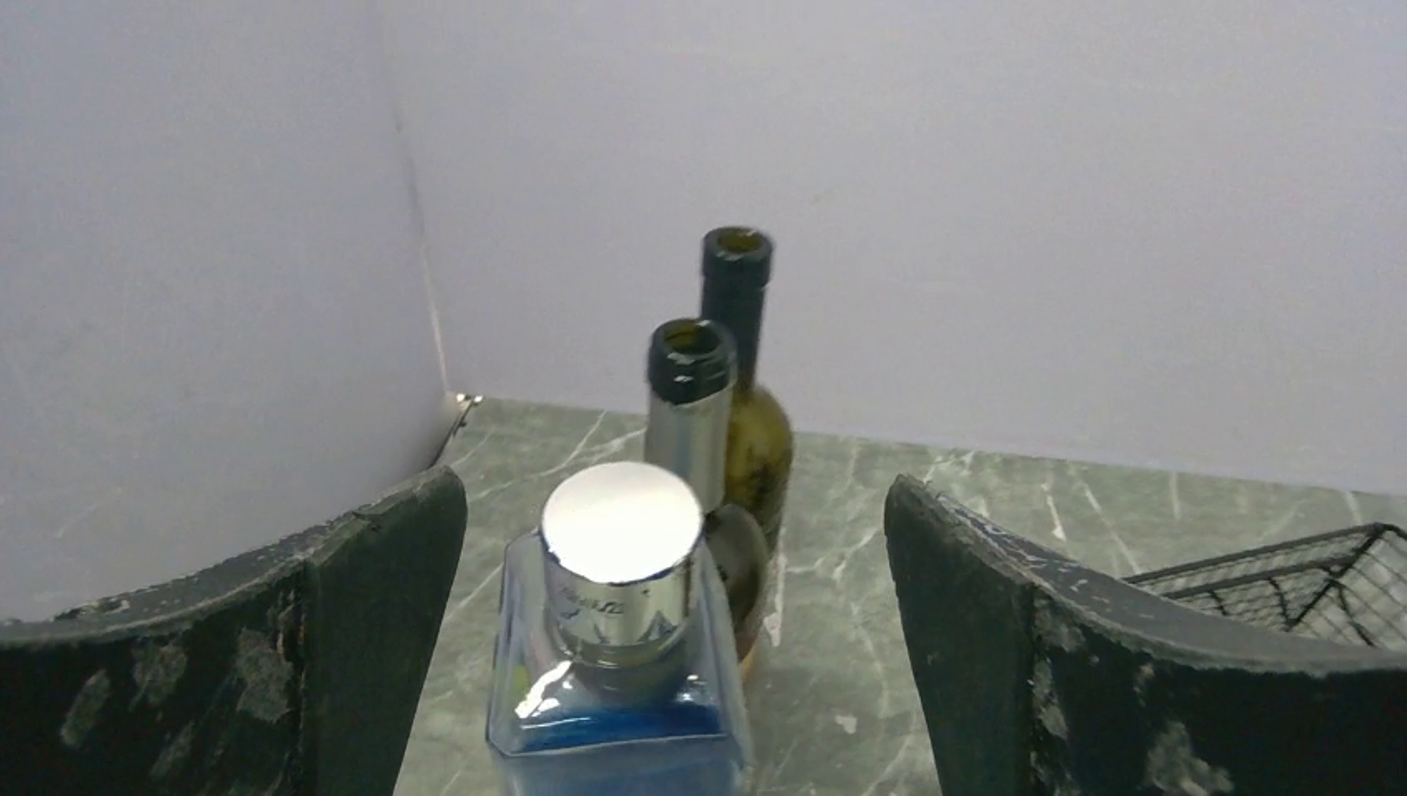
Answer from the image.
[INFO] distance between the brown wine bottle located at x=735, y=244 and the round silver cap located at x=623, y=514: 173mm
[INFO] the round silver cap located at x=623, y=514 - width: 28mm
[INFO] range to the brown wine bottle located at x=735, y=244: 292mm
